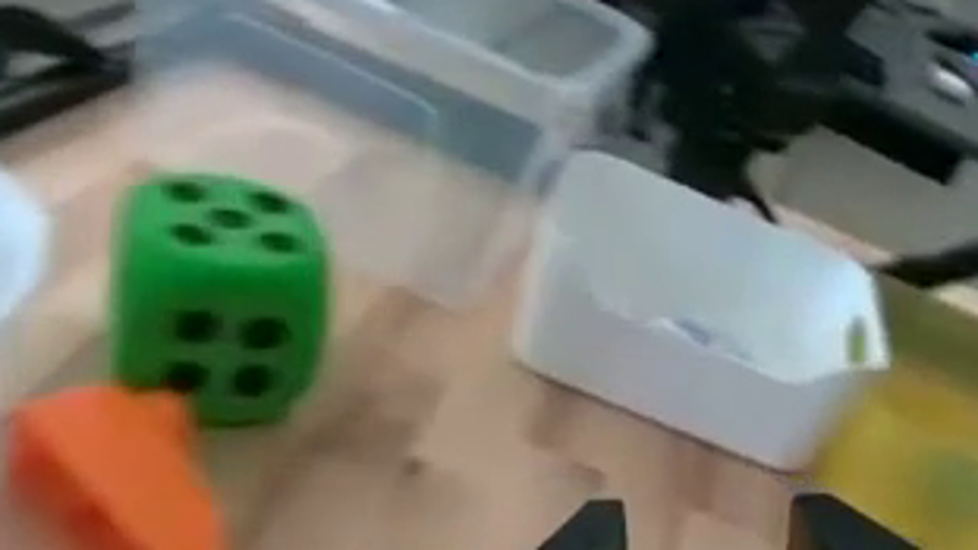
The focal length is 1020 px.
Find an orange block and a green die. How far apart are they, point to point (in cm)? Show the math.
Orange block: pixel (105, 473), depth ≈ 34.7 cm
Green die: pixel (218, 297), depth ≈ 38.9 cm
Difference across the image ≈ 6.7 cm
Depth difference = 38.9 - 34.7 = 4.2 cm
Distance = √(difference across the image² + depth difference²) = √(6.7² + 4.2²) = 7.9 cm
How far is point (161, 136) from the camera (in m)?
0.552
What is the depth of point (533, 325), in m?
0.532
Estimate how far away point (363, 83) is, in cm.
49.9
